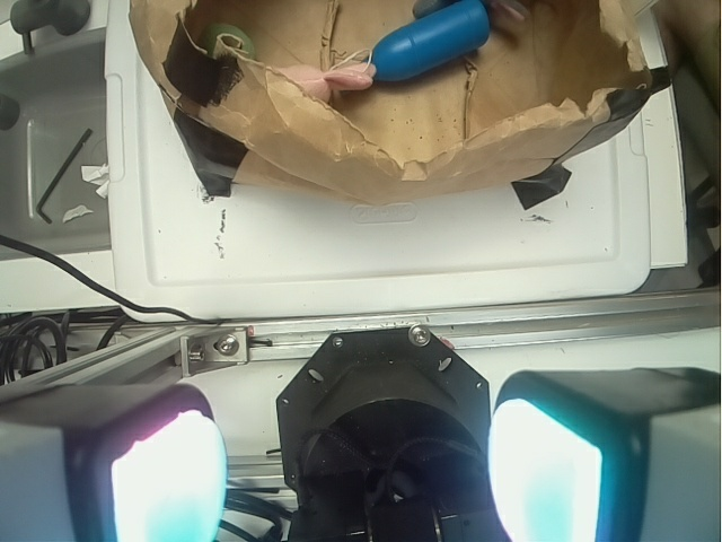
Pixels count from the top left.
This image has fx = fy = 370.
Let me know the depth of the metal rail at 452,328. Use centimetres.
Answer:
28.2
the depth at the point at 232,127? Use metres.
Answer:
0.169
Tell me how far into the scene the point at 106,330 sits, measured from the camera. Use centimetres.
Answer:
34.6
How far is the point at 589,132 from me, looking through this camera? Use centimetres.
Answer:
16.0
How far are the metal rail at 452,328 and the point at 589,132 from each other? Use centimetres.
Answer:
16.3
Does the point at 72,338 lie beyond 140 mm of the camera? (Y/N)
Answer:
Y
